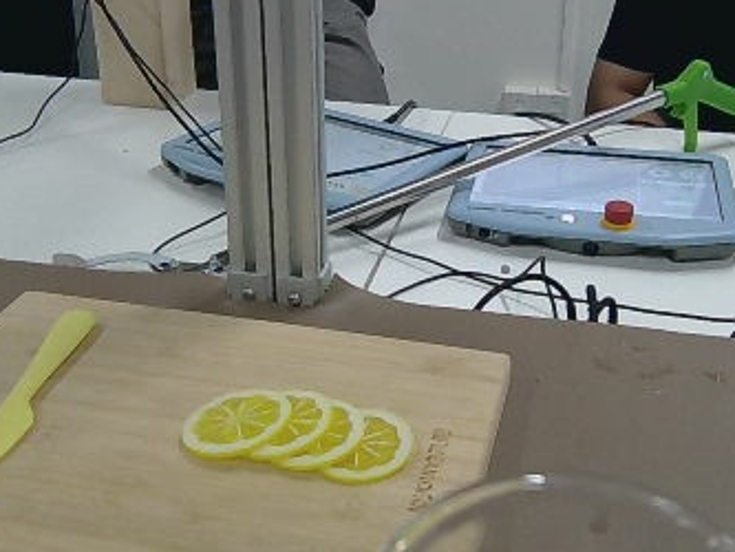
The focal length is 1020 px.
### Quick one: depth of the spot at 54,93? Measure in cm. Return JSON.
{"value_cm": 142.9}

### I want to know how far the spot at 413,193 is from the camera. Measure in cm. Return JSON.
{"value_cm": 103.4}

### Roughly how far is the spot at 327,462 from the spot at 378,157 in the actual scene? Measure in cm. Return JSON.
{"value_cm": 65.3}

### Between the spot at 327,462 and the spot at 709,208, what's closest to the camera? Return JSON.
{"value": "spot at 327,462"}

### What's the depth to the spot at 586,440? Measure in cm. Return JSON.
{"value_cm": 58.4}

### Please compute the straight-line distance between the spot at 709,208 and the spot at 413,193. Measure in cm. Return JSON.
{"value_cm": 30.7}

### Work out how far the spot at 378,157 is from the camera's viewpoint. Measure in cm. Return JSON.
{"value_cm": 114.7}

